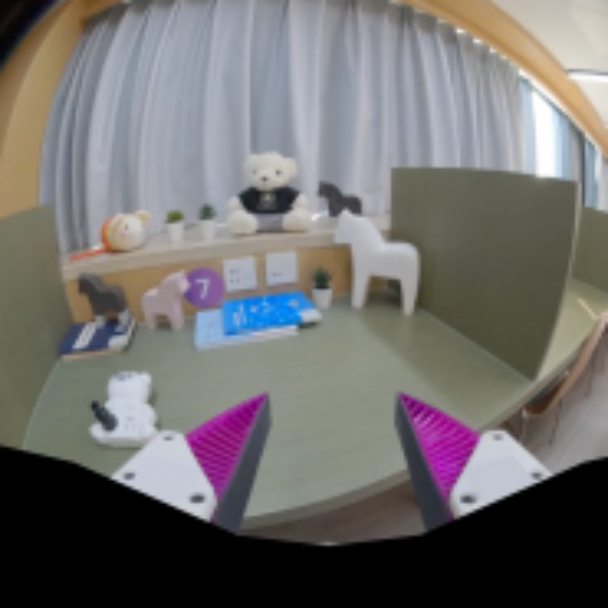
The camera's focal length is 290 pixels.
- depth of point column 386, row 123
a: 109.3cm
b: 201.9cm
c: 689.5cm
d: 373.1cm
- a: 109.3cm
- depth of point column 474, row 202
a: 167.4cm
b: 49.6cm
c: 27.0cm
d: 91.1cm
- b: 49.6cm
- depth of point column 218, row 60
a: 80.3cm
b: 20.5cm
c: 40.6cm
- a: 80.3cm
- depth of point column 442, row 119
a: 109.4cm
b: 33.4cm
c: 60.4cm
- a: 109.4cm
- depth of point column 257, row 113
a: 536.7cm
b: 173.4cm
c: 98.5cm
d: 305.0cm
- c: 98.5cm
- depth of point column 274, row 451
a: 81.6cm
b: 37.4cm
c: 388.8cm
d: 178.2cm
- b: 37.4cm
